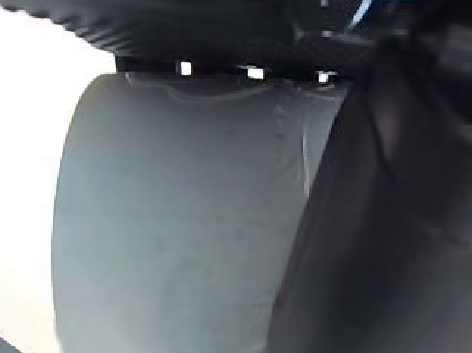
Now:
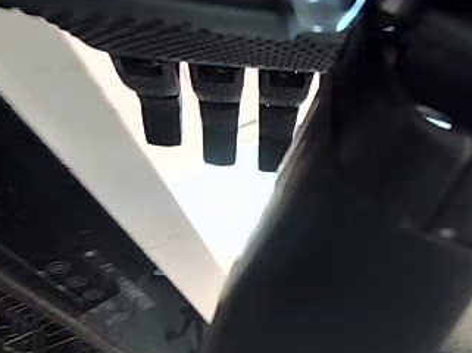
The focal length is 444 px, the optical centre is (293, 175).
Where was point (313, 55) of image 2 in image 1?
on the gripper
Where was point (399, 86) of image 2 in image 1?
on the gripper
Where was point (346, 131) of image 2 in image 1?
on the gripper
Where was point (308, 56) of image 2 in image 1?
on the gripper
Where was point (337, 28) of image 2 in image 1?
on the gripper
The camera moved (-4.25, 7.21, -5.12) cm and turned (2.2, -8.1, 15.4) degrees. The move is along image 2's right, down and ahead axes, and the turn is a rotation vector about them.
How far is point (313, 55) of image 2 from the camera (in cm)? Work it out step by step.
Same point in image 1: it moves with the camera, so can't triangulate
Depth ≈ 7.5 cm
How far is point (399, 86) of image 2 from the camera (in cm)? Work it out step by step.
Same point in image 1: it moves with the camera, so can't triangulate
Depth ≈ 5.7 cm
